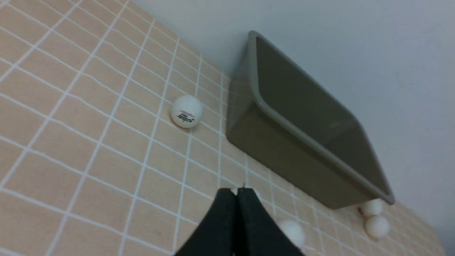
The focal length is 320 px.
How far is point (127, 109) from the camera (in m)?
0.353
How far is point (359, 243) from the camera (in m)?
0.537
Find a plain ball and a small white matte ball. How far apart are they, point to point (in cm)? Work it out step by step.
Plain ball: at (371, 206), depth ~ 59.4 cm
Small white matte ball: at (376, 223), depth ~ 57.7 cm
Offset across the image ~ 2.6 cm
Depth offset = 59.4 - 57.7 = 1.7 cm
Total distance = sqrt(offset across the image**2 + depth offset**2) = sqrt(2.6**2 + 1.7**2) = 3.1 cm
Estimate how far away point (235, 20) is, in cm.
53.7
